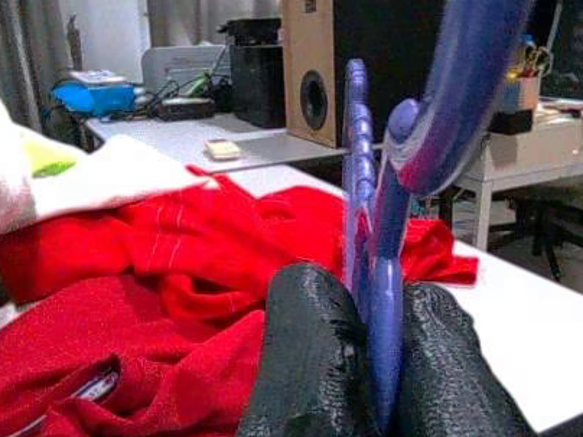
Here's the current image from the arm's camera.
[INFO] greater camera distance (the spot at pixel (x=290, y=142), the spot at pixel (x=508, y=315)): the spot at pixel (x=290, y=142)
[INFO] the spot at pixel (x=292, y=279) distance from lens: 8.4 cm
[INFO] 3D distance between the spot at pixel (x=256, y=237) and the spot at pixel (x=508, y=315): 21.0 cm
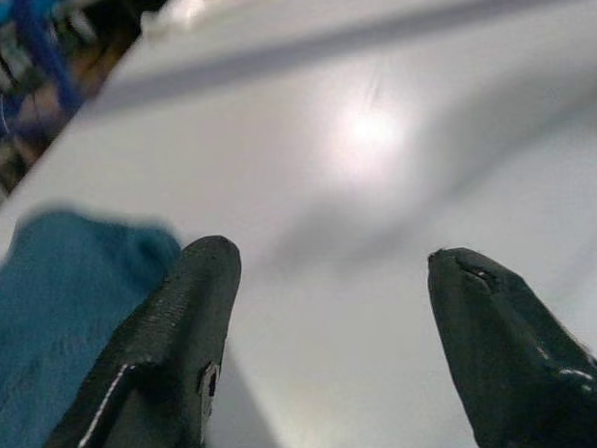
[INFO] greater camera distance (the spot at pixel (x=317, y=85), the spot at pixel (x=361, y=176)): the spot at pixel (x=317, y=85)
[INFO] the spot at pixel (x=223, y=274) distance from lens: 8.8 cm
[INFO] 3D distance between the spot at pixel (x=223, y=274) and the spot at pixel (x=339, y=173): 18.7 cm
